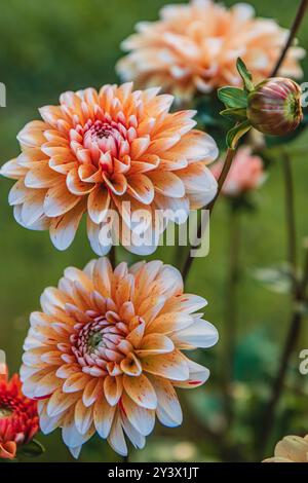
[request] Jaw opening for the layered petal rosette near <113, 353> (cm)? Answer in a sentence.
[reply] Edge to edge, the layered petal rosette near <113, 353> spans 10.2 centimetres.
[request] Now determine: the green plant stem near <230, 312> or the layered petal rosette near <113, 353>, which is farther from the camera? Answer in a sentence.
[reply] Between the green plant stem near <230, 312> and the layered petal rosette near <113, 353>, the greater distance from the camera belongs to the green plant stem.
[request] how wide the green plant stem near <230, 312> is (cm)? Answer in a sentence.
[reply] The width across the green plant stem near <230, 312> works out to 0.8 centimetres.
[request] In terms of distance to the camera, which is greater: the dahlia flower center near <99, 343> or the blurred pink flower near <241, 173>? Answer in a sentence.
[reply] As for the dahlia flower center near <99, 343> and the blurred pink flower near <241, 173>, the farther away is the blurred pink flower.
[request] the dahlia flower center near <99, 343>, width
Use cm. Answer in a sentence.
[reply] The physical width of the dahlia flower center near <99, 343> comes out to 2.9 centimetres.
